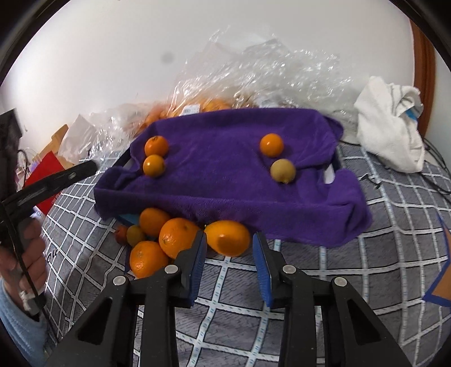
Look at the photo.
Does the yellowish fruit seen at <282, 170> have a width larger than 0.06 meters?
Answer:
No
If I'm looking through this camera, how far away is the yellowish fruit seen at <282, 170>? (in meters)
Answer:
0.177 meters
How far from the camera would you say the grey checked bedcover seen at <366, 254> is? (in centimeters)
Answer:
11.5 centimeters
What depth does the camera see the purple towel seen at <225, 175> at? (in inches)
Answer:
8.7 inches
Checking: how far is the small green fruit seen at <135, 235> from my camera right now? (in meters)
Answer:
0.167 meters
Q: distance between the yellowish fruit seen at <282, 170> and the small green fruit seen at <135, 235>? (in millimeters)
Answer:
174 millimeters
